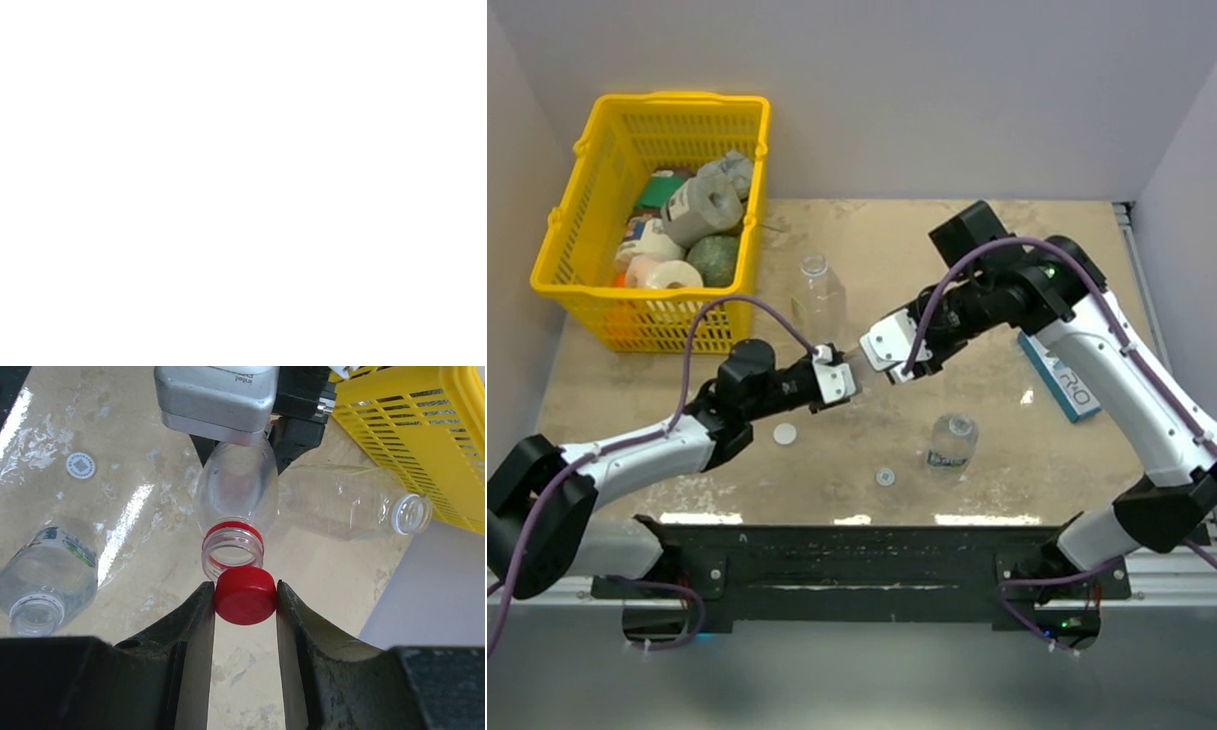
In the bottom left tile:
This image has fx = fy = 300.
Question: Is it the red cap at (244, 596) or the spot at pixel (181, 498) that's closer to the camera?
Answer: red cap at (244, 596)

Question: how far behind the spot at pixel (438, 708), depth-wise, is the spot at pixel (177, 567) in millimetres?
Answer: 403

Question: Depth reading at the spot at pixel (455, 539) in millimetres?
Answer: 604

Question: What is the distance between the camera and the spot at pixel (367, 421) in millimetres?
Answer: 414

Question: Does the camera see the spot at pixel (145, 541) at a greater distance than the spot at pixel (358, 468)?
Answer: yes

